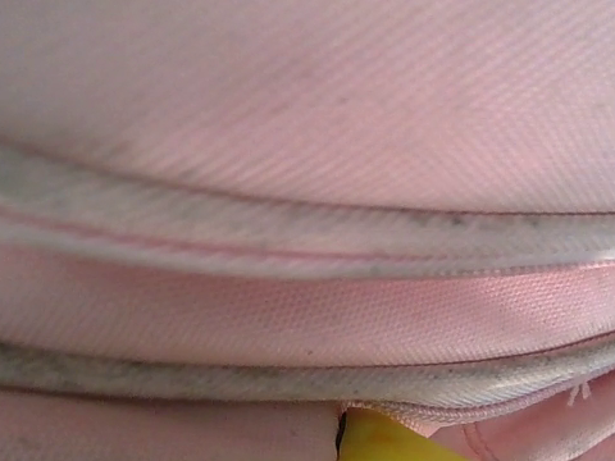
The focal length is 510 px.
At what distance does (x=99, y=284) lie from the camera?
0.064m

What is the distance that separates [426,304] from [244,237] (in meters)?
0.031

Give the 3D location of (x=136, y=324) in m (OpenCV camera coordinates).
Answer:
(-0.023, 0.012, 0.066)

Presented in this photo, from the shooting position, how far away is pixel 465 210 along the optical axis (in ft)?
0.231

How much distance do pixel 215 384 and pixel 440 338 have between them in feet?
0.116

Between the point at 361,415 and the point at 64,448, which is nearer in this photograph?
the point at 64,448

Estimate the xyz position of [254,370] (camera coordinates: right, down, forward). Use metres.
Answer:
(-0.008, 0.020, 0.073)

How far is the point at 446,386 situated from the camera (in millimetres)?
81

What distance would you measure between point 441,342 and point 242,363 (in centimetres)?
3.2

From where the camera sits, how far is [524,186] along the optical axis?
71mm

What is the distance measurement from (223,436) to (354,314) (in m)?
0.025

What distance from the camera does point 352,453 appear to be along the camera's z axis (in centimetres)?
7.2

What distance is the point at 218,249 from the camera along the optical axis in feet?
0.205

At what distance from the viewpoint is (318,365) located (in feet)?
0.249

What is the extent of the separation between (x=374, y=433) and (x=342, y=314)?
0.86 inches

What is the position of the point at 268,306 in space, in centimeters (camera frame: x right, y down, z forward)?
(-0.5, 1.1, 7.0)

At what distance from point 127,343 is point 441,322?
0.046 metres

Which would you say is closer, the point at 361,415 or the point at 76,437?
the point at 76,437

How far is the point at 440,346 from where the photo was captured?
79mm

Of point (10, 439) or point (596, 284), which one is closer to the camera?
point (10, 439)

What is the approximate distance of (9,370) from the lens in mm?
64
